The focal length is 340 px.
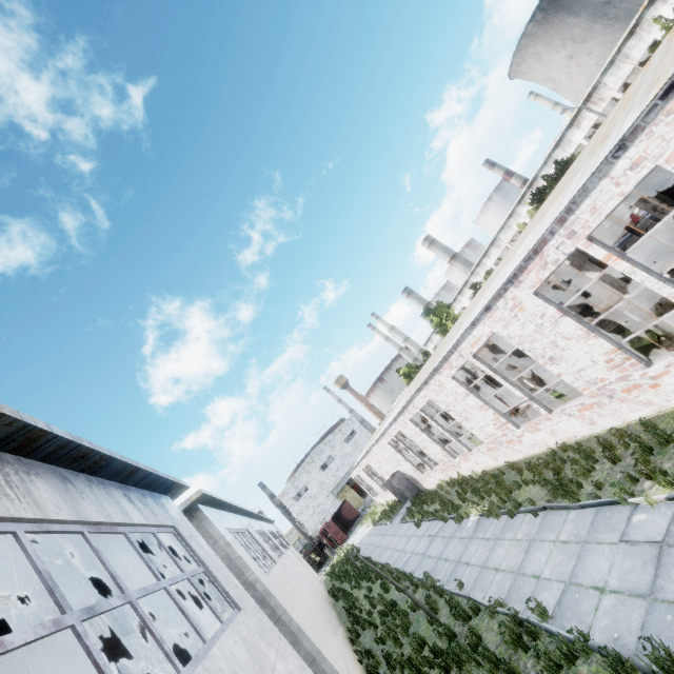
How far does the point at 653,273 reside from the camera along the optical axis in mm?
7012

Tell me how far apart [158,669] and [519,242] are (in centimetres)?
1530

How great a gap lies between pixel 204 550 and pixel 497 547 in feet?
29.4

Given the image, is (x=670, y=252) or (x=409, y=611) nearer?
(x=409, y=611)

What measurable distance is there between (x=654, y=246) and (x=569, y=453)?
11.5 m

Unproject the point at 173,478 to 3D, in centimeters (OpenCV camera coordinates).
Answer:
(-394, 341, 811)

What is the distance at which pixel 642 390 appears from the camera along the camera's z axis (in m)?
8.64

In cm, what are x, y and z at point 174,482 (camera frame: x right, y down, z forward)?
(-390, 350, 809)

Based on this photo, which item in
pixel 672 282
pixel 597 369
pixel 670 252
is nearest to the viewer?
pixel 672 282

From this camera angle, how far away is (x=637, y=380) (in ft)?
28.1

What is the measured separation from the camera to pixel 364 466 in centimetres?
3281

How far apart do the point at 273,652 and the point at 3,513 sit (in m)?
5.40

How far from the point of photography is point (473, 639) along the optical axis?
27.2 feet

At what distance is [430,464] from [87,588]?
61.6ft

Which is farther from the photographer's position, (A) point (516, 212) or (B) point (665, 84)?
(A) point (516, 212)

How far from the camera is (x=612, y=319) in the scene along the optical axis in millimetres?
16172

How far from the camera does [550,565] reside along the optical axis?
8164mm

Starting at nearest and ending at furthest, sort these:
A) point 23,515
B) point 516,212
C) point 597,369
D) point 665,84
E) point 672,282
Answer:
point 23,515 → point 665,84 → point 672,282 → point 597,369 → point 516,212

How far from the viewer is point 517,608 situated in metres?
8.08

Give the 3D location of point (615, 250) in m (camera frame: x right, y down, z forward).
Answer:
(5.96, -1.86, 7.21)

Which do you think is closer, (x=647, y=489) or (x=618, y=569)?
(x=618, y=569)

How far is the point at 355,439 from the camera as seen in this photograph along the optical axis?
61438 millimetres

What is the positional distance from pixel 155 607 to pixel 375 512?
3399 centimetres
